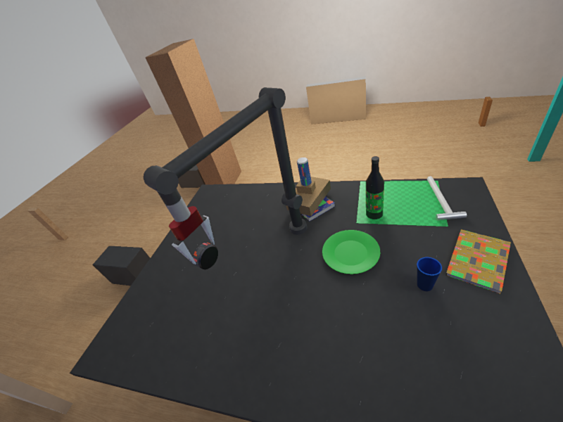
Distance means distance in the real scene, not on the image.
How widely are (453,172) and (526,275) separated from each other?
5.348 feet

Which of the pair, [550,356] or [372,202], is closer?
[550,356]

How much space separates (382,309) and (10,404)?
2.211m

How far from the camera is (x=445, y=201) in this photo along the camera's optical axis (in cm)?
122.2

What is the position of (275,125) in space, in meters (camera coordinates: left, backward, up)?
(0.021, -0.966, 0.298)

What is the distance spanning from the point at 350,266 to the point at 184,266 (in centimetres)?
75.3

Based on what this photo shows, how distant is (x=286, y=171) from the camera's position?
1083mm

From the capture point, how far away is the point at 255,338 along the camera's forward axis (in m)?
0.964

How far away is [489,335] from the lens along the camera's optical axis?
824 millimetres

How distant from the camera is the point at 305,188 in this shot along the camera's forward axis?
1348mm

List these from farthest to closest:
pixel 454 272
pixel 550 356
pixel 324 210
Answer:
pixel 324 210 → pixel 454 272 → pixel 550 356

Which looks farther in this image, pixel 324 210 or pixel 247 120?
pixel 324 210

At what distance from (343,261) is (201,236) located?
729 mm

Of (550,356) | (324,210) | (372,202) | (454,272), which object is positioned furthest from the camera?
(324,210)

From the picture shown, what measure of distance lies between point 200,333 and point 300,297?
390 millimetres

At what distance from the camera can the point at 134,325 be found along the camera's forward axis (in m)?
1.106

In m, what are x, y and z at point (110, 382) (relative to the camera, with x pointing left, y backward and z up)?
(0.586, -0.952, -0.591)

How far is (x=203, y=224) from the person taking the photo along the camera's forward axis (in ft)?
2.866

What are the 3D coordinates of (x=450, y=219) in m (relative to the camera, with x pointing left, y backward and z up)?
(-0.707, -1.164, -0.034)

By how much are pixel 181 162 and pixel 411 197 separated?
1058mm

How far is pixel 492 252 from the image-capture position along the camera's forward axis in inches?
39.56

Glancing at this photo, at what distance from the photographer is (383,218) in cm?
125.6

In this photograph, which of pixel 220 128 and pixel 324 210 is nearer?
pixel 220 128
